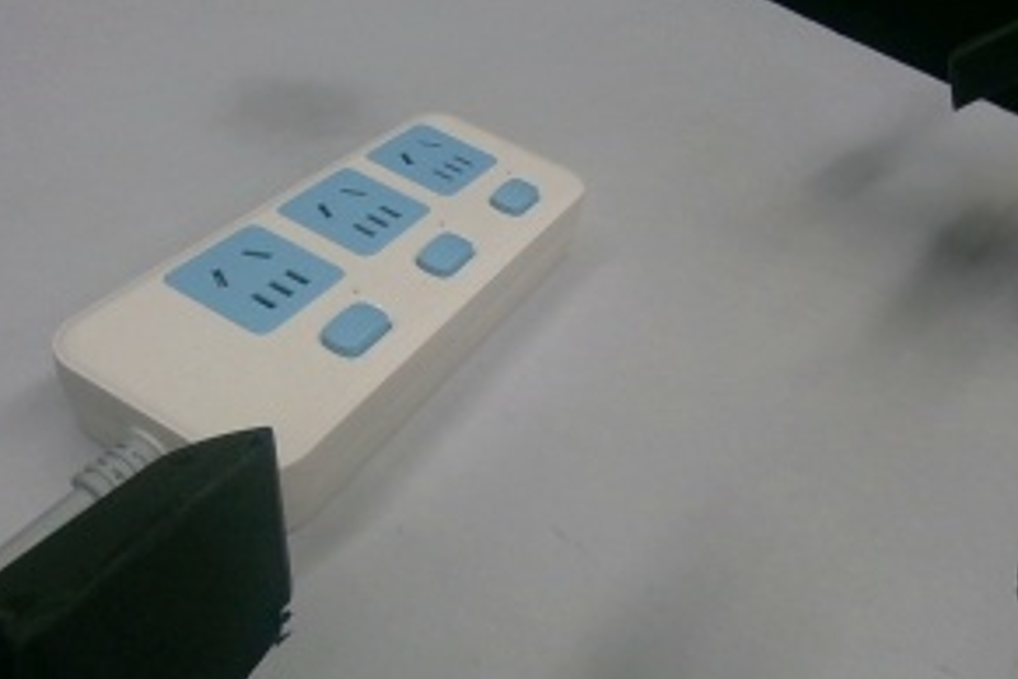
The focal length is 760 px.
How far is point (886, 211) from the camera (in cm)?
37.0
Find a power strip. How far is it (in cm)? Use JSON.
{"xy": [299, 327], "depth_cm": 19.6}
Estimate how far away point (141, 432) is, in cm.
17.4
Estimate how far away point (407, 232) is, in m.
0.232
